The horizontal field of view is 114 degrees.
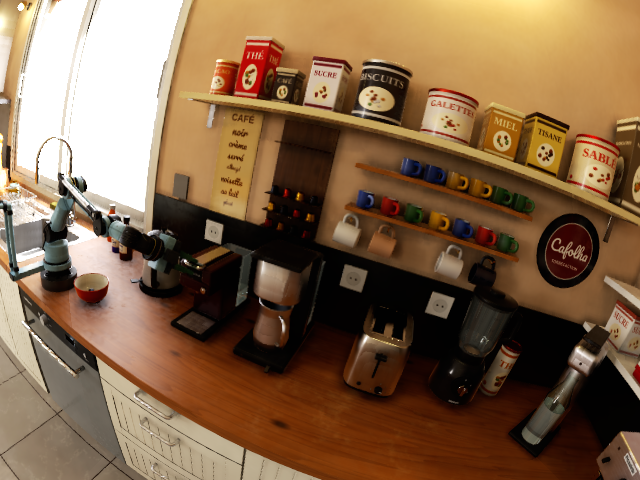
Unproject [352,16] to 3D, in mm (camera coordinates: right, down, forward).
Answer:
(111, -765, 918)

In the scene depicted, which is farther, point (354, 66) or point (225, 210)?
point (225, 210)

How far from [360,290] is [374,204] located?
304mm

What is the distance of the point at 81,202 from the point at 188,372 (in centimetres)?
54.3

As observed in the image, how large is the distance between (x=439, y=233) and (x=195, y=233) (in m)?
0.95

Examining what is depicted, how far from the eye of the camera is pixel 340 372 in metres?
0.95

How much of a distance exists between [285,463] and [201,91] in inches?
50.72

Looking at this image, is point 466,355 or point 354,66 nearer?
point 466,355

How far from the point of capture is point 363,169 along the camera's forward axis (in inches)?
40.93

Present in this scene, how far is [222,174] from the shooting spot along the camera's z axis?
1.19 metres

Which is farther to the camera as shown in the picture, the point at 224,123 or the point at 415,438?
the point at 224,123

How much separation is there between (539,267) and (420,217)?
1.586ft

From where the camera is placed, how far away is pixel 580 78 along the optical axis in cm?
73.8

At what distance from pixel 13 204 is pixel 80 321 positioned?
1.50 meters

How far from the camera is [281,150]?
109.6 centimetres

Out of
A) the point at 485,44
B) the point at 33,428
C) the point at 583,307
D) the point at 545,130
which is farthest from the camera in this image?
the point at 33,428

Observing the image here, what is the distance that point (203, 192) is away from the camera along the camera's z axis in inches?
48.75

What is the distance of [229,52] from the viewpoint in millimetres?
1069

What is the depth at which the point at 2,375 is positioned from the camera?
1.17m

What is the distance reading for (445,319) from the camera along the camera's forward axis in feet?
3.48

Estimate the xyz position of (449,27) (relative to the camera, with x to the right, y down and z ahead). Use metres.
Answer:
(0.424, -0.696, 0.839)

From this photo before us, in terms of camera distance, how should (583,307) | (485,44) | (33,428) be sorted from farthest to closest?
(33,428)
(583,307)
(485,44)

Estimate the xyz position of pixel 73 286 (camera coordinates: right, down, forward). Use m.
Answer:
(-0.923, 0.174, 0.954)
